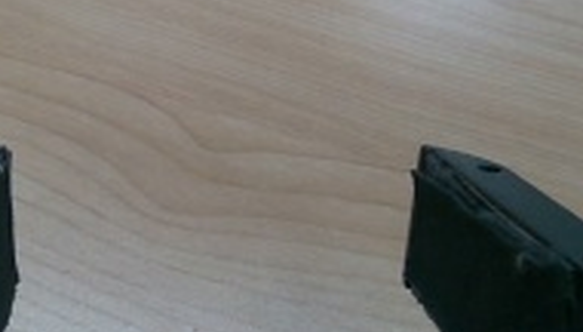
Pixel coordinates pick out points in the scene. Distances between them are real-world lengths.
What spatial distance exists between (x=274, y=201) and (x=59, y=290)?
0.07 meters

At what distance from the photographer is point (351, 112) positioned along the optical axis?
21.7 cm

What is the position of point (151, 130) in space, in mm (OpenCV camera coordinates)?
(-43, -11, 201)

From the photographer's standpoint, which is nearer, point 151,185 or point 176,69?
point 151,185

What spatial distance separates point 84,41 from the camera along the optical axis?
220 millimetres

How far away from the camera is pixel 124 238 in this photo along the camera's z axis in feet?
0.58

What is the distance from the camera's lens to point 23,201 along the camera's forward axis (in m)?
0.18

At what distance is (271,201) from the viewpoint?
0.19m

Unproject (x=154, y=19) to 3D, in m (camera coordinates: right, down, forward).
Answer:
(-0.048, -0.052, 0.231)

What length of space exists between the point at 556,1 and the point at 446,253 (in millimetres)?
198

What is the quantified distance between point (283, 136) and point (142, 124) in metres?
0.04

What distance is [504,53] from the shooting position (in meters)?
0.24

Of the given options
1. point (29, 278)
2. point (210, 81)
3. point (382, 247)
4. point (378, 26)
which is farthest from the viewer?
point (378, 26)

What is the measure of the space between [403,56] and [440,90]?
0.059ft

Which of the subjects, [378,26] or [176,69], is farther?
[378,26]

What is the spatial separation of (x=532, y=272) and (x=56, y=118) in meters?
0.16

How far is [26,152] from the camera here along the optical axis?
0.621 ft

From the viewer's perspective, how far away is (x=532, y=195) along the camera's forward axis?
0.297 ft

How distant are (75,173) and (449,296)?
12.5 centimetres

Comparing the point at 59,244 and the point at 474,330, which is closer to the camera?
the point at 474,330

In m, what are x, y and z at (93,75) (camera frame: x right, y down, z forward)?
(-0.065, -0.030, 0.212)

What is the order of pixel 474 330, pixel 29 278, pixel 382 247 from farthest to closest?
pixel 382 247 → pixel 29 278 → pixel 474 330

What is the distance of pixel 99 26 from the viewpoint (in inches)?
8.91
